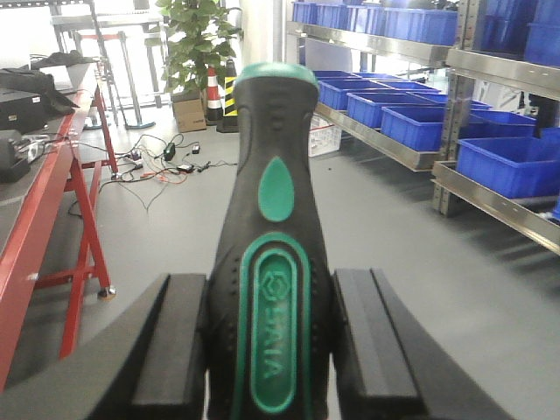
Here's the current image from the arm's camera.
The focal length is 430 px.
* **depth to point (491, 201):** 1.81 m
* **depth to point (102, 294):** 1.87 m
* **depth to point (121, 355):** 0.08 m
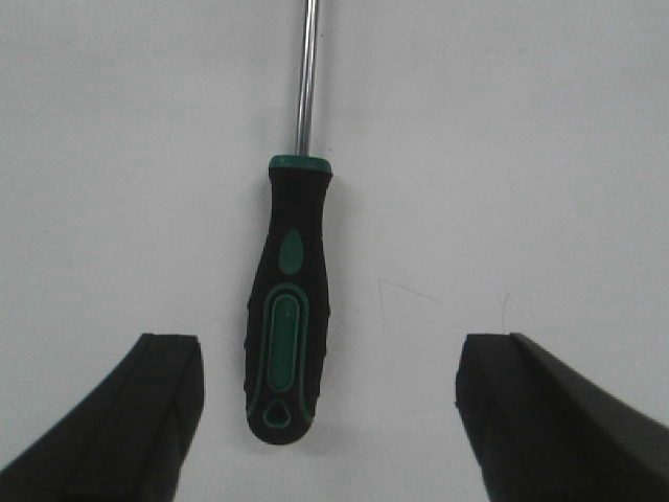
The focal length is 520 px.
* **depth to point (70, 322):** 0.23 m
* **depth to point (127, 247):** 0.23 m
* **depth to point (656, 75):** 0.23 m
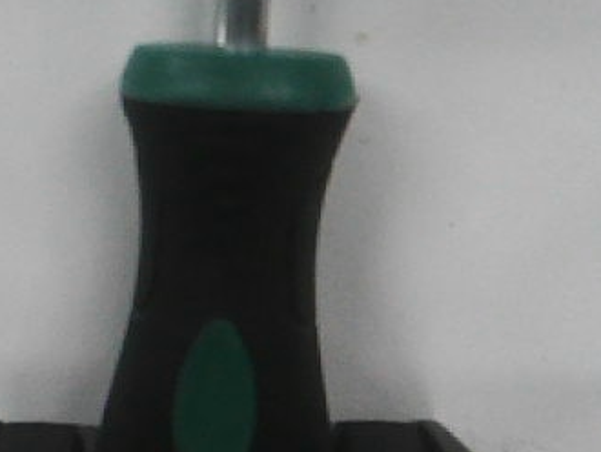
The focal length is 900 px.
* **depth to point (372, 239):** 0.12 m
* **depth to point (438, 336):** 0.12 m
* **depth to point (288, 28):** 0.11 m
